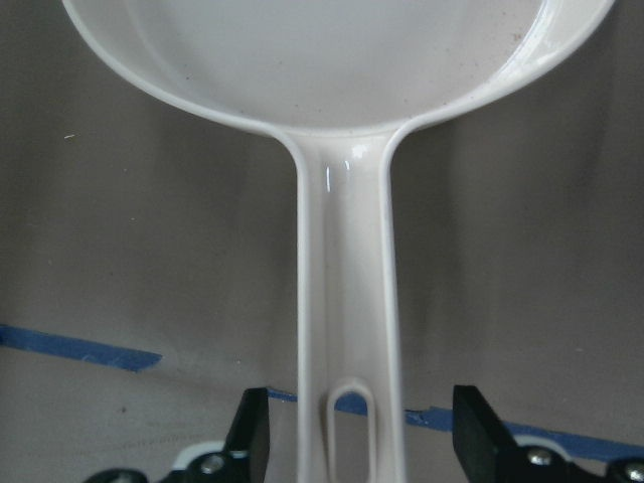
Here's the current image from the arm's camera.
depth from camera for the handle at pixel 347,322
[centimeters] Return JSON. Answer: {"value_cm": 13.4}
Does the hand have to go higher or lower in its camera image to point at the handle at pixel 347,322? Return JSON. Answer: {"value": "up"}
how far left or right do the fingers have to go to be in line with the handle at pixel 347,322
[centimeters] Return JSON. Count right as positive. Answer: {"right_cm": -0.5}
